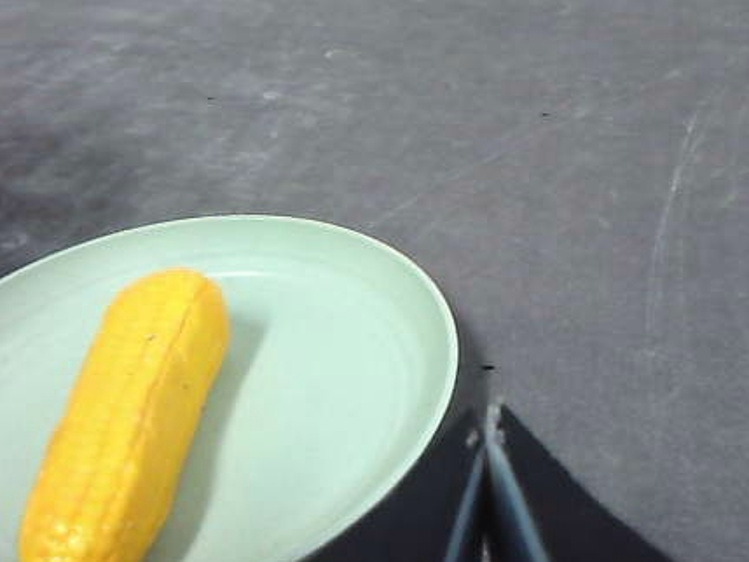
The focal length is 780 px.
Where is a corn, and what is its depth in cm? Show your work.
Pixel: (124, 426)
Opposite edges: (63, 415), (186, 460)
Size in pixels = sqrt((186 - 63)^2 + (460 - 415)^2) = 131 px
Physical size: about 4.0 cm
Distance = focal length * physical size / size in pixels = 780 * 4.0 / 131 = 23.8 cm
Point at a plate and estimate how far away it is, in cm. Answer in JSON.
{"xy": [384, 365], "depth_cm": 30.7}
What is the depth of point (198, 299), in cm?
29.3
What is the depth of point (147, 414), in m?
0.245
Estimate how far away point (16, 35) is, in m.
0.639
